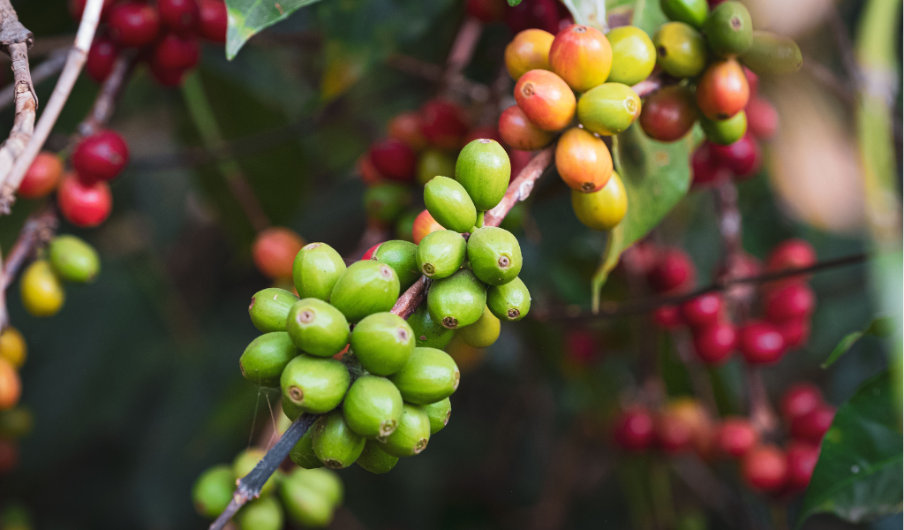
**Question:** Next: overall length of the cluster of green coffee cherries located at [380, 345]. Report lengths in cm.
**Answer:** Approximately 6.9 cm

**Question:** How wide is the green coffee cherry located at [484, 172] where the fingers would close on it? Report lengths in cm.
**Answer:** Approximately 1.1 cm

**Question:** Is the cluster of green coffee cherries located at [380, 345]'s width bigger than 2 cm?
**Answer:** Yes

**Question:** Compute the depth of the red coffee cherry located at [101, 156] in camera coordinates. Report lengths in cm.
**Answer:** Approximately 23.8 cm

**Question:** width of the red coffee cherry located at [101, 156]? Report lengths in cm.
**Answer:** Approximately 1.4 cm

